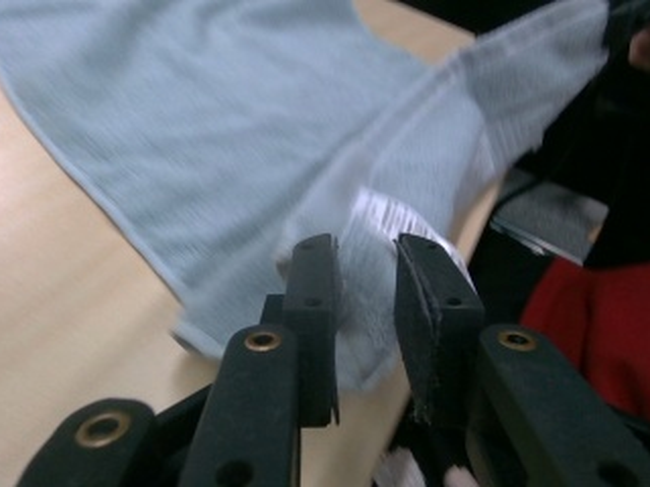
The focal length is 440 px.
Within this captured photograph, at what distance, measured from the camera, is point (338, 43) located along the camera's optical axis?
1.442ft

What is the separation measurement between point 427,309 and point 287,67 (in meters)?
0.346

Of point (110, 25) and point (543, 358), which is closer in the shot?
point (543, 358)

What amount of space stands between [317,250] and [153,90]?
25.9 cm

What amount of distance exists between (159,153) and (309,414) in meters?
0.221

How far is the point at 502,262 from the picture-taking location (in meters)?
0.325

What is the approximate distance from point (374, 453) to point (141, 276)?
5.00 inches

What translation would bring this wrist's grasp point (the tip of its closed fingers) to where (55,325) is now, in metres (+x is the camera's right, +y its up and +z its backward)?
(-0.117, -0.025, -0.062)

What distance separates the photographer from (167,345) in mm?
182

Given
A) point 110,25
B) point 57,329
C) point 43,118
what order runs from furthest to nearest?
1. point 110,25
2. point 43,118
3. point 57,329

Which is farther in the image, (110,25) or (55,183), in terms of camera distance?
(110,25)

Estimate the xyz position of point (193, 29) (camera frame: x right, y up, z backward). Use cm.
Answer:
(-11.7, 19.2, -39.2)

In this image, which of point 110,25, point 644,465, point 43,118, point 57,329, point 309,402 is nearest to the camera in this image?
point 644,465

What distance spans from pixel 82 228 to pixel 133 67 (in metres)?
0.162

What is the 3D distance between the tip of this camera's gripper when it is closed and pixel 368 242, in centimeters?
1.7

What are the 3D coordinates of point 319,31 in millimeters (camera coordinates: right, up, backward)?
(-5, 220, -455)

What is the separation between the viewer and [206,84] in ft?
1.072

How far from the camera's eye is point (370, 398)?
0.606 ft

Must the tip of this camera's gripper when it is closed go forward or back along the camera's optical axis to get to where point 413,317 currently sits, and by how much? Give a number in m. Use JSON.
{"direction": "back", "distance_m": 0.027}

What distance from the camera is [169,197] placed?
0.779 feet

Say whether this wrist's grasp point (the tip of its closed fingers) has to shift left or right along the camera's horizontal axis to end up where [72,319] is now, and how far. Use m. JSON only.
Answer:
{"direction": "left", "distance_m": 0.113}

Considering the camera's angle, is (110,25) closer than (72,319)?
No

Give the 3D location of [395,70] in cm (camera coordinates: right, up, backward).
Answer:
(6.7, 16.7, -42.4)

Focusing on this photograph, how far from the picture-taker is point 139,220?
221 millimetres

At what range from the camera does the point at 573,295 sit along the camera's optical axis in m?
0.286

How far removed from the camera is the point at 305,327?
0.077 m

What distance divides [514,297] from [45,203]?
11.24 inches
